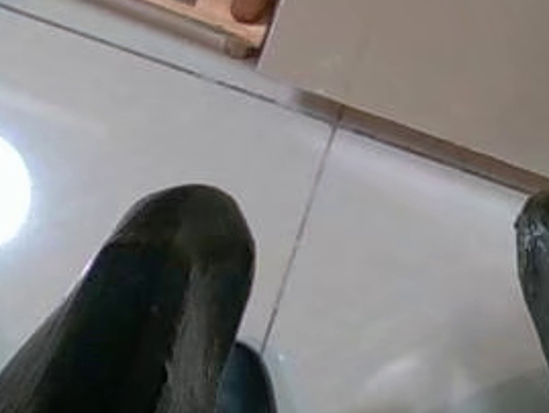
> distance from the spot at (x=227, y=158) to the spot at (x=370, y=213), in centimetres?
12.6 cm
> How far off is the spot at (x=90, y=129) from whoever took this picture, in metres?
Maybe 0.673 m.
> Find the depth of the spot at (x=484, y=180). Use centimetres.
Approximately 69.6 cm.
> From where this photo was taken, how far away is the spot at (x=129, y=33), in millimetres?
Maybe 677 mm.
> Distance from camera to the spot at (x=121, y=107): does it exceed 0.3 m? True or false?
true
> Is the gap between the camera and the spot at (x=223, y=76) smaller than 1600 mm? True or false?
true
